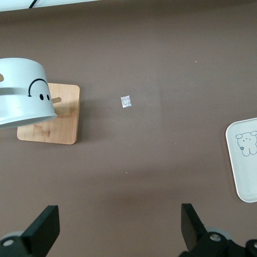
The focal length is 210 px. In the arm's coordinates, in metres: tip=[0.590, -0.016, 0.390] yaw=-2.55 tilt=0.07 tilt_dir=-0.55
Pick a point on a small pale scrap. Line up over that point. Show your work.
Small pale scrap: at (126, 102)
Where the gripper would land: (135, 150)
Error right in the image ≈ -0.023 m
Error up in the image ≈ 0.131 m
Image right, in the arm's axes = (cos(yaw), sin(yaw)) = (cos(-2.55), sin(-2.55)) = (-0.830, -0.558)
Image up, in the arm's axes = (-sin(yaw), cos(yaw)) = (0.558, -0.830)
Move = error right × image right + error up × image up = -0.023 × (-0.830, -0.558) + 0.131 × (0.558, -0.830) = (0.092, -0.096) m
New position = tip + move = (0.590, -0.016) + (0.092, -0.096) = (0.682, -0.112) m
Length of the move = √(0.092² + (-0.096)²) = 0.133 m
Lined up before the move (within 0.02 m)? 0.133 ≥ 0.02, so no
